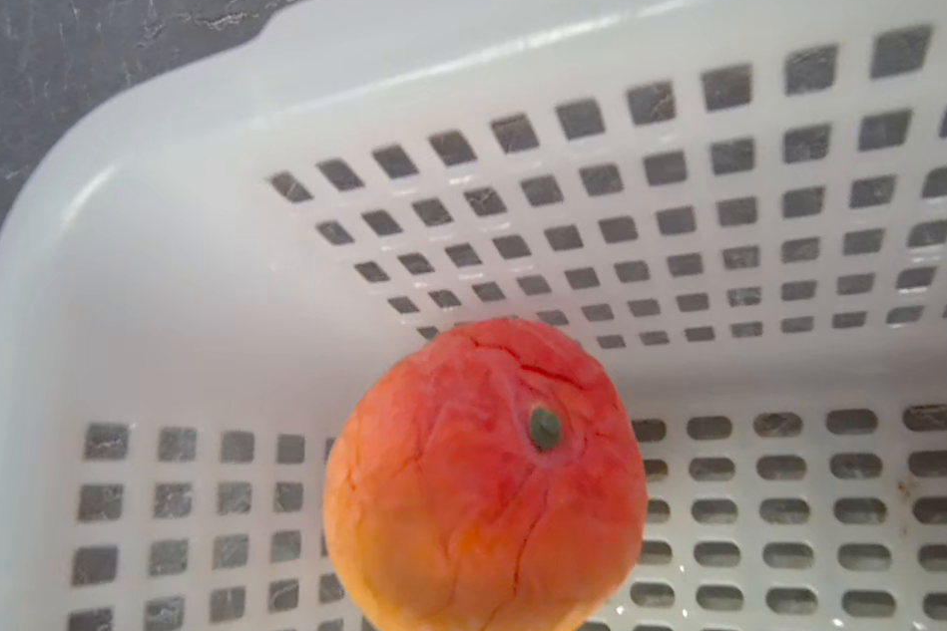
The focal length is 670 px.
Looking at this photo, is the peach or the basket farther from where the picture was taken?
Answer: the peach
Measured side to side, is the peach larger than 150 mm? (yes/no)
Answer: no
